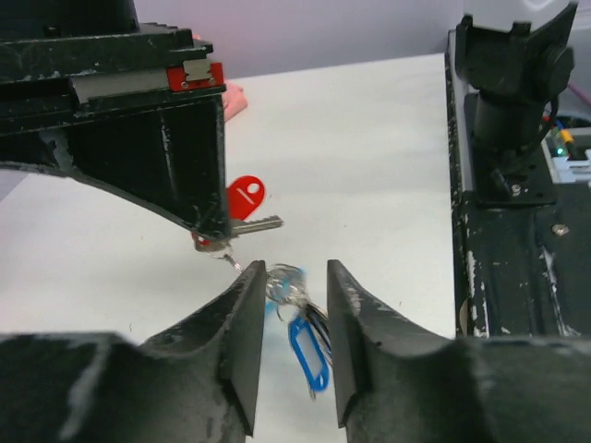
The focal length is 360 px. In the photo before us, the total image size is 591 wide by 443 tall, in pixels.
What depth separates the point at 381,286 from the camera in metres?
0.327

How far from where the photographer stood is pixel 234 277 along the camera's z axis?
37.4cm

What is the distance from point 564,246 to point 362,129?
0.902 feet

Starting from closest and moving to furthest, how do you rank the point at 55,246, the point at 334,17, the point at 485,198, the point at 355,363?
1. the point at 355,363
2. the point at 485,198
3. the point at 55,246
4. the point at 334,17

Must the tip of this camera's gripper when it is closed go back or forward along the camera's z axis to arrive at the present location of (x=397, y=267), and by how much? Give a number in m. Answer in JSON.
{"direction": "forward", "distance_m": 0.188}

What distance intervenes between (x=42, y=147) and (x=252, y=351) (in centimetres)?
10.1

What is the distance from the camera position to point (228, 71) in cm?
74.0

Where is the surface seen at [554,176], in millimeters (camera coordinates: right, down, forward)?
(254, -44, 358)

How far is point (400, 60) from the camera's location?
0.590 meters

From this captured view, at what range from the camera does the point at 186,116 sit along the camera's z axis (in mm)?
146

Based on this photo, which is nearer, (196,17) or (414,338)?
(414,338)

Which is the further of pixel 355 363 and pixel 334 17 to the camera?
pixel 334 17

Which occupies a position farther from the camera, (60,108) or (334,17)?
(334,17)

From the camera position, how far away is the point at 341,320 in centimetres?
9.0

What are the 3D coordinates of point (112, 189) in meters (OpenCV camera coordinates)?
(-0.077, -0.013, 0.146)

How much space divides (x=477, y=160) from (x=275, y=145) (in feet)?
0.863

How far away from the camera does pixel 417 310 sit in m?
0.305

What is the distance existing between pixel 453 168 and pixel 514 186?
71 mm

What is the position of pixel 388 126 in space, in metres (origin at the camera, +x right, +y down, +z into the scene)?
(0.116, -0.126, 0.481)

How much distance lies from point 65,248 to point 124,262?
0.112 m

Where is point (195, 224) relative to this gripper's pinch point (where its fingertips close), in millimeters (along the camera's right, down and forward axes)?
(-50, -17, 31)

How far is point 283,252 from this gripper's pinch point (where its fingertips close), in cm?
23.3

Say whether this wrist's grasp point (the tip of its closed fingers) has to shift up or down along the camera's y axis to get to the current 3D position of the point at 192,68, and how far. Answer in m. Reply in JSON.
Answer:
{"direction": "up", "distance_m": 0.072}

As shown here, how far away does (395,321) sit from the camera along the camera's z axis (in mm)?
85

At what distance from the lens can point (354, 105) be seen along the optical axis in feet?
1.753

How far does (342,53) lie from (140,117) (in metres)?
0.609

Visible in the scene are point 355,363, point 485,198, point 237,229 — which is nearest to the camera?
point 355,363
